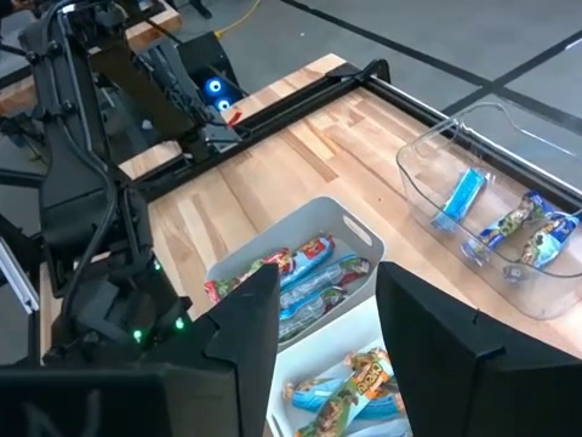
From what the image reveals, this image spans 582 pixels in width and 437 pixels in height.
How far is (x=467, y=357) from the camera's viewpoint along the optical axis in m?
0.061

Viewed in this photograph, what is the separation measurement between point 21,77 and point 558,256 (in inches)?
70.18

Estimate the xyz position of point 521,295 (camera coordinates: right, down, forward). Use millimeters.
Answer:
(248, 83, 418)

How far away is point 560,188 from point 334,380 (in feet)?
1.266

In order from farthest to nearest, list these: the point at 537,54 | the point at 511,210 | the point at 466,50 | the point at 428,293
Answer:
the point at 466,50
the point at 537,54
the point at 511,210
the point at 428,293

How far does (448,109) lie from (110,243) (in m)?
2.037

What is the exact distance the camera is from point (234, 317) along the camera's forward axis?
0.073 metres

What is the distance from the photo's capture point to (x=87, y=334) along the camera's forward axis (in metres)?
0.273

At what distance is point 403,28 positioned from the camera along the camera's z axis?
2728mm

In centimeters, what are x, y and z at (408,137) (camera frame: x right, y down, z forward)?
(20.4, -14.1, 68.4)

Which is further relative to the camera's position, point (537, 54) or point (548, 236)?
point (537, 54)

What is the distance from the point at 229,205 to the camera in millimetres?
696

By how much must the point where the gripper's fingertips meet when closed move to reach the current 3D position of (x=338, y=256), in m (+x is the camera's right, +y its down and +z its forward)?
(0.053, 0.034, 0.430)

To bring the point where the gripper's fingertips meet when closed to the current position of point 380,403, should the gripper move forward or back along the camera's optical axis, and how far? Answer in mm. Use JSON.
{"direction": "forward", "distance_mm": 275}

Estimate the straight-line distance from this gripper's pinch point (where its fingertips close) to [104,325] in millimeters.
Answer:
231

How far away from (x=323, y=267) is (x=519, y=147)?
0.343m

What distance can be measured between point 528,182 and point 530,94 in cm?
175.4

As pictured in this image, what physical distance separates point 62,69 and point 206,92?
178.7 cm

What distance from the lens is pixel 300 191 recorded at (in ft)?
2.204

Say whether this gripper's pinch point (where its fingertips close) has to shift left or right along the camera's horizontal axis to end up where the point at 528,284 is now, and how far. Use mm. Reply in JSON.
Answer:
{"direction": "right", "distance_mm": 229}

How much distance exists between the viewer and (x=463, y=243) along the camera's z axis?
1.514 feet

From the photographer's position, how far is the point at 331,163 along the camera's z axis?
69.6 centimetres

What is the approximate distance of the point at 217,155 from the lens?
78.1 cm

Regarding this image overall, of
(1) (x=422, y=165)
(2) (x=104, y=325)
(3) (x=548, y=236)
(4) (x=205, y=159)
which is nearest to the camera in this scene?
(2) (x=104, y=325)

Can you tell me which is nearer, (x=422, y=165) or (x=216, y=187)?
(x=422, y=165)

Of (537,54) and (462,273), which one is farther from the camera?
(537,54)

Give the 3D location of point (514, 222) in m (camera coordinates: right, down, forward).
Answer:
(0.275, 0.005, 0.478)
